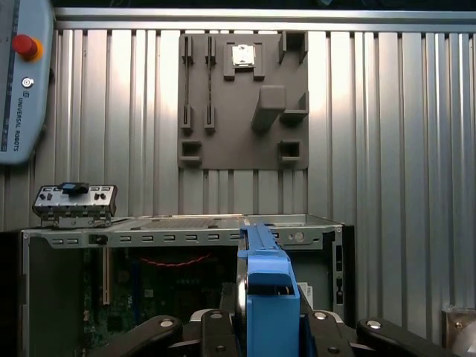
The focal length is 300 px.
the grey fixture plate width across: 20.3 centimeters
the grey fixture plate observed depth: 46.8 centimeters
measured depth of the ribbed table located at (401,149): 47.7 centimeters
